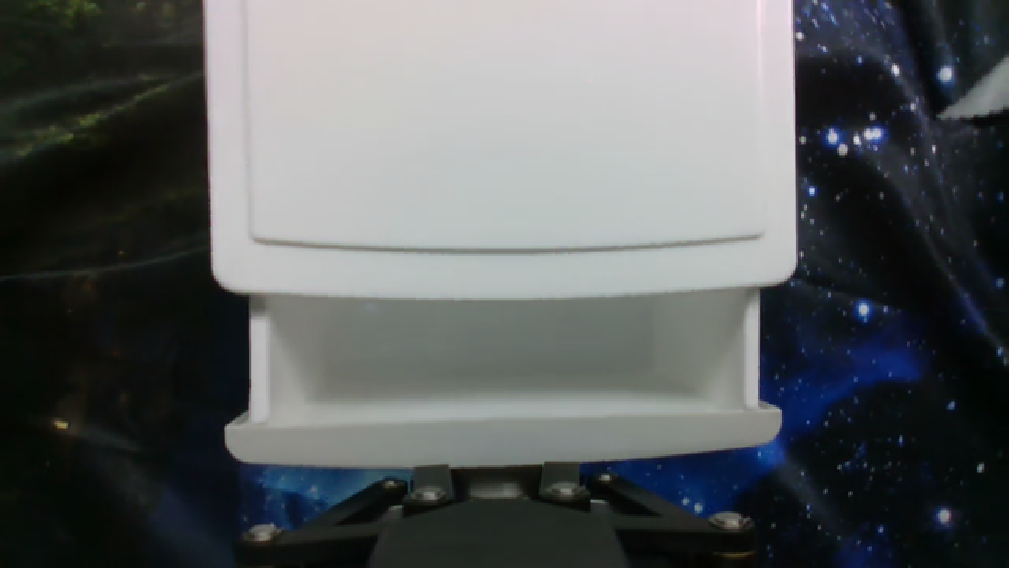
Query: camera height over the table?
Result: 15.7in.
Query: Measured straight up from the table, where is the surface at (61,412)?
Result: 0.0in.
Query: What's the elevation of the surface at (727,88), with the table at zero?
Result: 8.8in.
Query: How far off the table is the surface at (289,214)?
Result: 8.7in.
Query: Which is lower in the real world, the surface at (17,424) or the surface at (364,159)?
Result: The surface at (17,424).
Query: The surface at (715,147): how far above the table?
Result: 8.8in.
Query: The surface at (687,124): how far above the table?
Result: 8.8in.
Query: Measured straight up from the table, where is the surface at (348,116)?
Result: 8.8in.
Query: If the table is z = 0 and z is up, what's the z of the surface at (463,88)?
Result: 8.8in.
